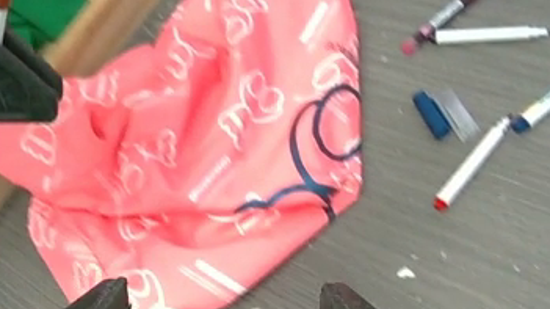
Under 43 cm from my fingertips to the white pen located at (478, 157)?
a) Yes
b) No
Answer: a
